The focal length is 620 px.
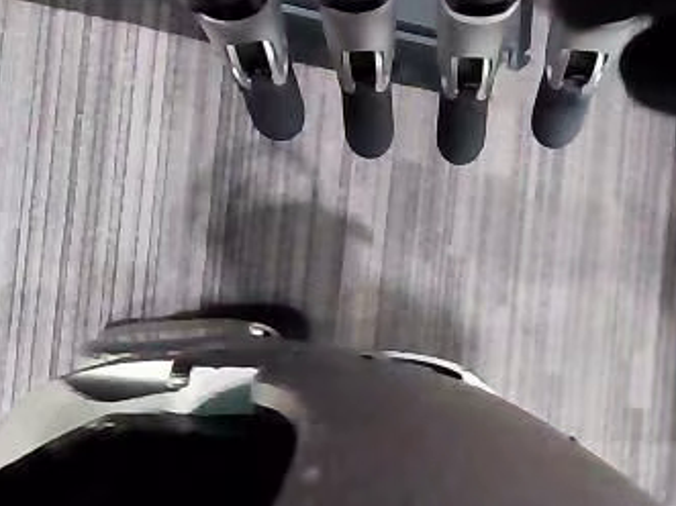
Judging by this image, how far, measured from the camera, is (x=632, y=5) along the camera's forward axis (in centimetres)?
6.7

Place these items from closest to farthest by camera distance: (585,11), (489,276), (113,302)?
(585,11), (113,302), (489,276)

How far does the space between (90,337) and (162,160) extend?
0.173 m

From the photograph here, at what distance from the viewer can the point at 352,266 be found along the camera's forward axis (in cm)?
63.3

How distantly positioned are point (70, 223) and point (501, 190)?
0.417 metres

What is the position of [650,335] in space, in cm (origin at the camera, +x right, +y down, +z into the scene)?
(36.4, 9.5, 67.1)

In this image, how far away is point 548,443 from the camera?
3.68 inches

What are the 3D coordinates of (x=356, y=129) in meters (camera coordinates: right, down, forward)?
(0.006, -0.033, 0.170)

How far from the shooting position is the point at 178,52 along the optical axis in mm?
622

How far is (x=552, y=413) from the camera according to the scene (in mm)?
648

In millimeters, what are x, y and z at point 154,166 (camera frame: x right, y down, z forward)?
(-164, -78, 612)

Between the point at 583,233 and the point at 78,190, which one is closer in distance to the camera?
the point at 78,190

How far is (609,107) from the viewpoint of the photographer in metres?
0.686

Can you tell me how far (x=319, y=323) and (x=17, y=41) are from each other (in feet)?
1.170

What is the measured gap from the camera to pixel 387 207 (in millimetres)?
643

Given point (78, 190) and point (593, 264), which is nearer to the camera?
point (78, 190)

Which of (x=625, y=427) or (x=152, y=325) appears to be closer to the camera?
(x=152, y=325)

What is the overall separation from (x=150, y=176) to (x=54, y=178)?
77 mm

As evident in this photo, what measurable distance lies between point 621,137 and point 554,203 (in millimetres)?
117

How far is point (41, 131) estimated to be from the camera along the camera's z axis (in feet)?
1.966

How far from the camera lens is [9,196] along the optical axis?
1.944 feet

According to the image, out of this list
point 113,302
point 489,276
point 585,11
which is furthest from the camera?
point 489,276

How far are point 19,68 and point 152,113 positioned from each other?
0.356 feet
